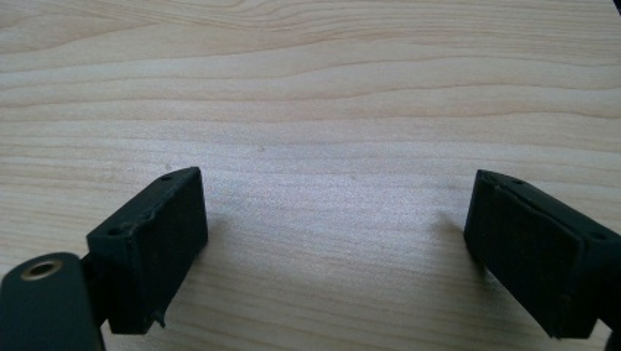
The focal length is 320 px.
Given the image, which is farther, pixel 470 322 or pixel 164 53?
pixel 164 53

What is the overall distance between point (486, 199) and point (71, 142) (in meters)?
0.138

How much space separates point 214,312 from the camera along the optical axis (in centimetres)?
9.0

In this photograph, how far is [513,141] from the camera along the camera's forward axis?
117 millimetres

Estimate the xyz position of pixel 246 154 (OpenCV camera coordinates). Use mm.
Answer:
(-22, -7, 114)

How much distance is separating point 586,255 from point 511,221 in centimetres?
1.6

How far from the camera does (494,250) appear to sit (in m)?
0.078

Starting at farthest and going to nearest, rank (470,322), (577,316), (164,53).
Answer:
(164,53) > (470,322) > (577,316)

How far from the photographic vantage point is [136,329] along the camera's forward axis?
0.207 ft

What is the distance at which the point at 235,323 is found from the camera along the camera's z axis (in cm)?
8.8

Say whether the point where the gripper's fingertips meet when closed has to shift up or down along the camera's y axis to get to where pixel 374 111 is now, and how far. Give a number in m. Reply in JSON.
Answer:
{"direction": "up", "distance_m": 0.031}

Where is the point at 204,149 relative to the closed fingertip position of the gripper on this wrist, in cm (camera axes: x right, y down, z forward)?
(-4.7, -1.6, 0.2)

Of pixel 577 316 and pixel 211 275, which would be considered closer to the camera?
pixel 577 316

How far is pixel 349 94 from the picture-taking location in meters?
0.126

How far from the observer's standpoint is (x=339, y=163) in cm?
11.2

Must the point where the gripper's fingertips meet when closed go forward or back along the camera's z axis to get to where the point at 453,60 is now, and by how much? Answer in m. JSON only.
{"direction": "forward", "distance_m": 0.023}

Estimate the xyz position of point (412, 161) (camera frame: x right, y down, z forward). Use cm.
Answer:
(3.6, -0.5, 11.3)

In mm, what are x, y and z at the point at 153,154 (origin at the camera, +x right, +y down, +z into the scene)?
(-56, -7, 113)

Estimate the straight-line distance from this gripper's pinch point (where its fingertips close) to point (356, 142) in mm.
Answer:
21

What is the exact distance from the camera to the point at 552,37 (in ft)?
0.468

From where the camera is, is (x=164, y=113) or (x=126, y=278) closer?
(x=126, y=278)

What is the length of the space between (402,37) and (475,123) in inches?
2.04

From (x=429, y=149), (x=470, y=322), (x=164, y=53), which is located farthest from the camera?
(x=164, y=53)

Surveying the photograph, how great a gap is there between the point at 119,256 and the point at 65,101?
0.099 meters

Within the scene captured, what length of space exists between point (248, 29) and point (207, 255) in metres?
0.101

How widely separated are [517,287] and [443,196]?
0.131ft

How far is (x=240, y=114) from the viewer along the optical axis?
0.122 m
